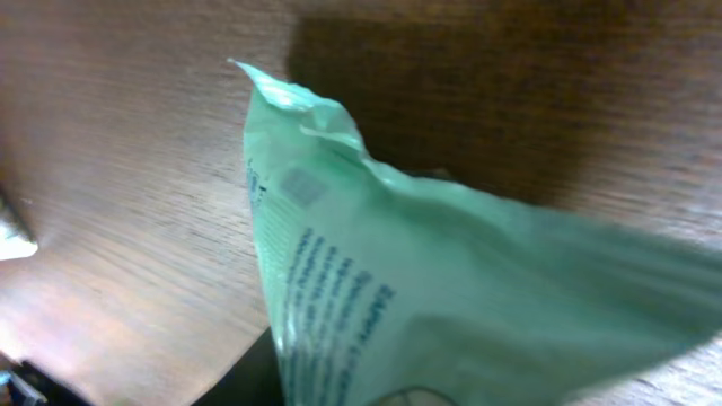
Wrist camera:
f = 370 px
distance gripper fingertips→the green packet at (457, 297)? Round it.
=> 4 cm
